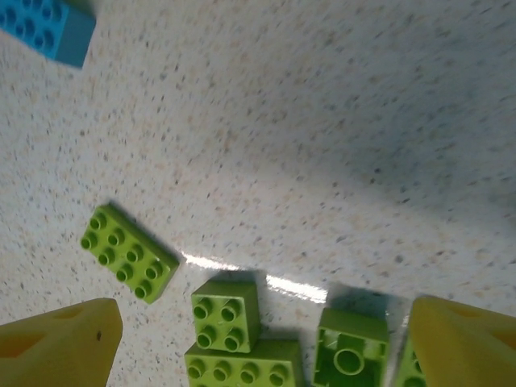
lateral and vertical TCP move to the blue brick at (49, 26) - 12.1 cm to the left; 8.1 cm up.
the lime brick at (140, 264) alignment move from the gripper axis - 7.4 cm to the left; 5.0 cm down.
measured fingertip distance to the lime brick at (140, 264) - 12.4 cm.
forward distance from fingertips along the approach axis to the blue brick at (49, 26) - 13.3 cm.
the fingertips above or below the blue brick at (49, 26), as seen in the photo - Below.
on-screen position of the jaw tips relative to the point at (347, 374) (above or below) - Above.
